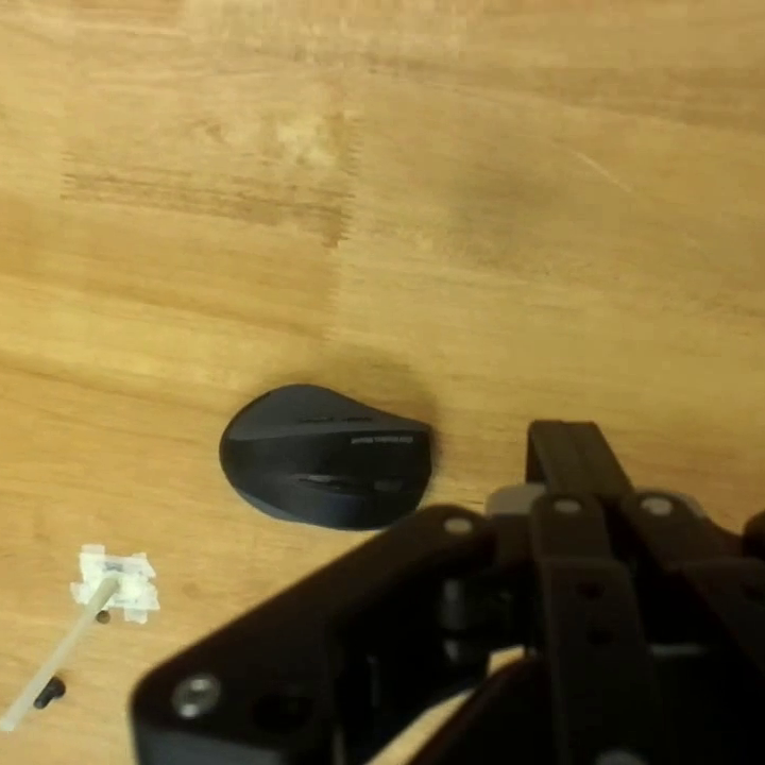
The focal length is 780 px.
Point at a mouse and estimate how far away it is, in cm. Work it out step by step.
Pixel: (327, 460)
Opposite edges: (226, 426), (422, 496)
Span in pixels = √((422 − 226)² + (496 − 426)²) = 208 px
True span ≈ 10.1 cm
Distance = focal length × true span / span in pixels = 780 × 10.1 / 208 = 37.9 cm
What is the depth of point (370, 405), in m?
0.390
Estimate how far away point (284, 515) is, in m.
0.383
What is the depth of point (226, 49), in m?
0.345
